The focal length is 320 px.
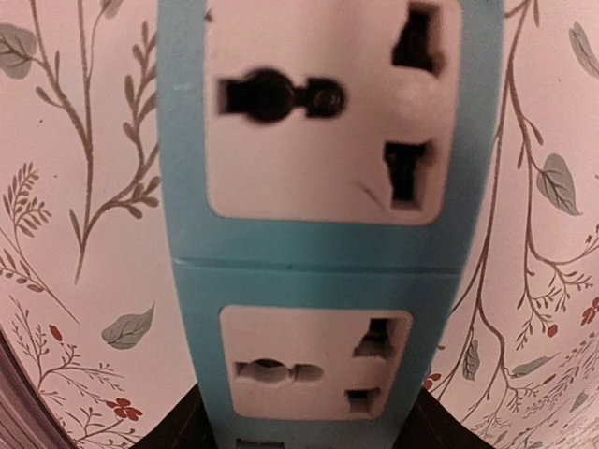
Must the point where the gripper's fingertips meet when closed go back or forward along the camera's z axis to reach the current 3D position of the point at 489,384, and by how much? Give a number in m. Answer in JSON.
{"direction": "forward", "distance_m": 0.025}

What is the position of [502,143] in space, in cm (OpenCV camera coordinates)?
(5.5, -2.2, 7.4)

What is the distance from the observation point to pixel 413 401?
0.221 feet

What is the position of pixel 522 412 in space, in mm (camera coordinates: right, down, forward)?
(135, 116, 138)

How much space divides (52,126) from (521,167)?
13.3 cm

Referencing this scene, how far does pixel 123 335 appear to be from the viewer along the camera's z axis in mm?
94

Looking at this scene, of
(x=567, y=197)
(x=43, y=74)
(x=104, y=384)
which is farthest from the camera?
(x=104, y=384)

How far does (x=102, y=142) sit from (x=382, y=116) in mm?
68

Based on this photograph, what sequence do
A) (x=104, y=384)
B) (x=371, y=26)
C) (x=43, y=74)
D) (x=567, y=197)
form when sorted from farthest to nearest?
1. (x=104, y=384)
2. (x=567, y=197)
3. (x=43, y=74)
4. (x=371, y=26)

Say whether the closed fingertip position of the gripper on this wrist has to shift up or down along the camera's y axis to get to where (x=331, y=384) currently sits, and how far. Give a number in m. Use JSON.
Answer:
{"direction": "up", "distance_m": 0.017}

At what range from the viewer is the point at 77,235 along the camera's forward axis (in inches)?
3.10

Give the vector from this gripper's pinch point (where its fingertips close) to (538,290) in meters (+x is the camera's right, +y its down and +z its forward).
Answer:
(0.089, -0.027, 0.003)

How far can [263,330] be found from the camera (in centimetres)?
5.8

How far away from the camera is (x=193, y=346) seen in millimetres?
60

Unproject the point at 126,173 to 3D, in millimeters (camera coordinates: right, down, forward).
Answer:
(-45, -13, 73)

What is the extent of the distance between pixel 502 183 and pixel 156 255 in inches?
3.93

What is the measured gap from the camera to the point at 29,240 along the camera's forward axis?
0.08 meters

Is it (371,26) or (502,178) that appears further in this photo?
(502,178)

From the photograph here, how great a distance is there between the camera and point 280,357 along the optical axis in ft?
0.20

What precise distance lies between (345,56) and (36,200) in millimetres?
94

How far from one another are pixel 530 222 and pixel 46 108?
0.483 ft

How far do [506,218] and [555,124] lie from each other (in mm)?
33

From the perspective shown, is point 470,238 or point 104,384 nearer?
point 470,238

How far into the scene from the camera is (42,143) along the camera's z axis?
0.07 metres

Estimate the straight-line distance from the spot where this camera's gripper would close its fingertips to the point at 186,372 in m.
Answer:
0.04

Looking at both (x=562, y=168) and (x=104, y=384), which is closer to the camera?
(x=562, y=168)

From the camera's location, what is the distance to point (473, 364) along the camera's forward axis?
0.359 feet
